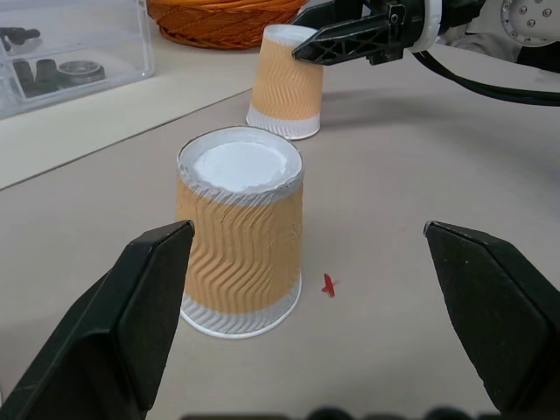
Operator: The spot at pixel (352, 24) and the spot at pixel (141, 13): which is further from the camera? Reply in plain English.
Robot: That's the spot at pixel (141, 13).
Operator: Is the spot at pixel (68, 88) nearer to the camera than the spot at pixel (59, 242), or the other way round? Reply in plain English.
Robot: Closer: the spot at pixel (59, 242)
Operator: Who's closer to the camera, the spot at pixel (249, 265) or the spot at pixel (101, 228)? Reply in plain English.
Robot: Looks like the spot at pixel (249, 265).
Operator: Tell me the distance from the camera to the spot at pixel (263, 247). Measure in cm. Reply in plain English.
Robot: Estimated at 15.1 centimeters.
